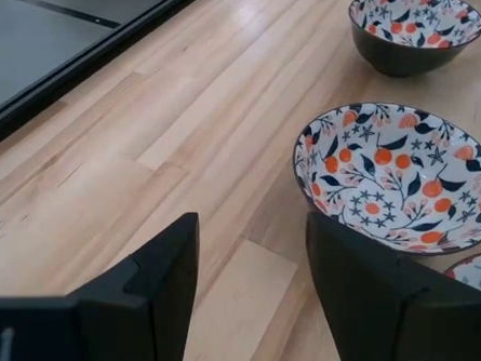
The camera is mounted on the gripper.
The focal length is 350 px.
To centre the floral mini bowl near column 416, row 25 in the frame, would a left or right pan of the camera help?
Right.
If each half of the frame held a separate inventory, which half's inventory, left or right, would be missing the round floral ceramic bowl near column 397, row 173?
Left.
